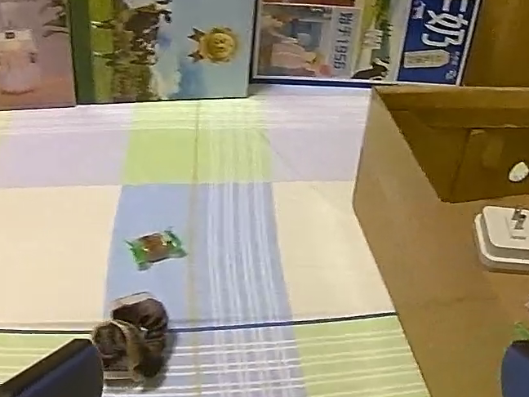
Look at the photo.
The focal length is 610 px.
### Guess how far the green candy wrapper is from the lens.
Looks like 51.1 cm.

